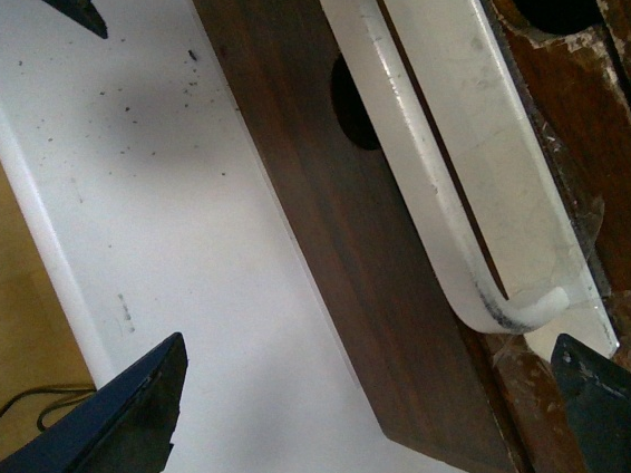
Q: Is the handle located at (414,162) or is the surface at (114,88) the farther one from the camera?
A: the surface at (114,88)
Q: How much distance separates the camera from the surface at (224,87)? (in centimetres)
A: 27.9 cm
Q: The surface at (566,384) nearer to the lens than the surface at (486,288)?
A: yes
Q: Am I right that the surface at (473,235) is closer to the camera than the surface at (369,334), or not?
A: yes
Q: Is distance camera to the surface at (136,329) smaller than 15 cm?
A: no
